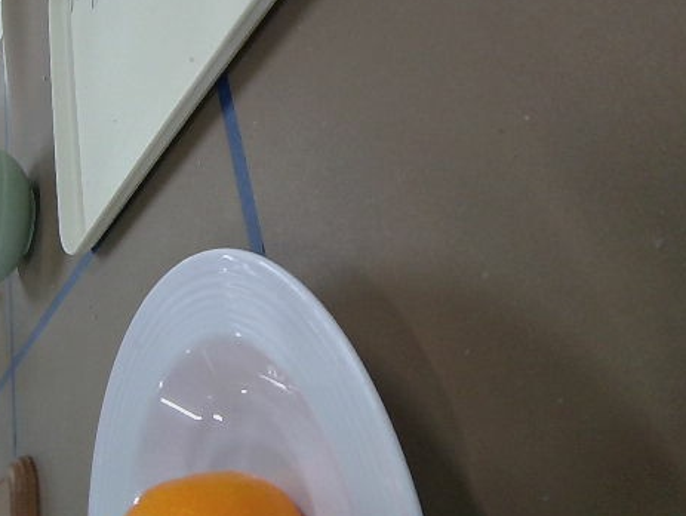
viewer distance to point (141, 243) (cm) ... 38.3
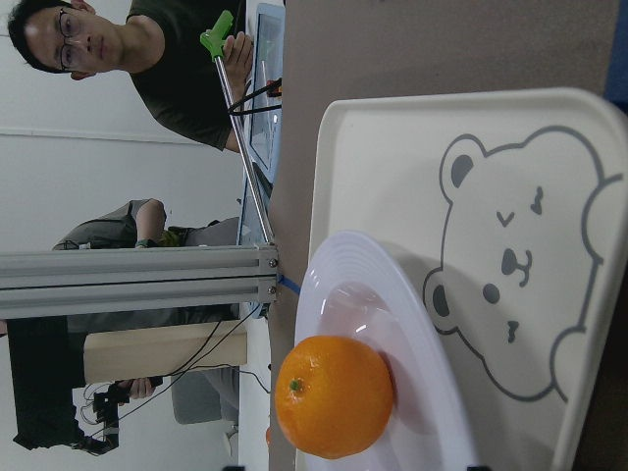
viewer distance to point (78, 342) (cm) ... 103.7
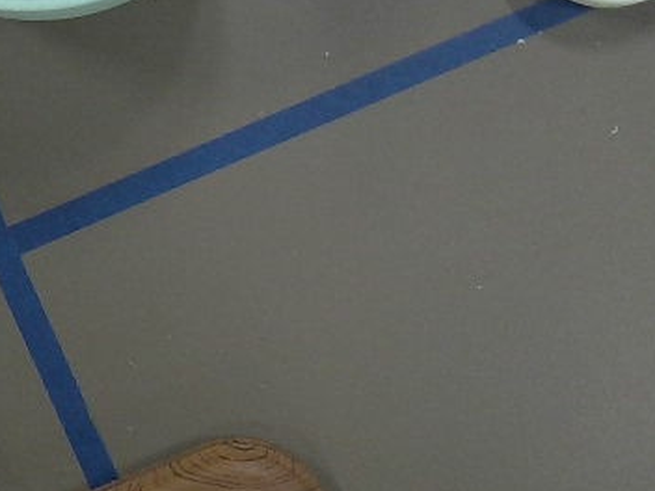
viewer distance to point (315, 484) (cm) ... 27.9
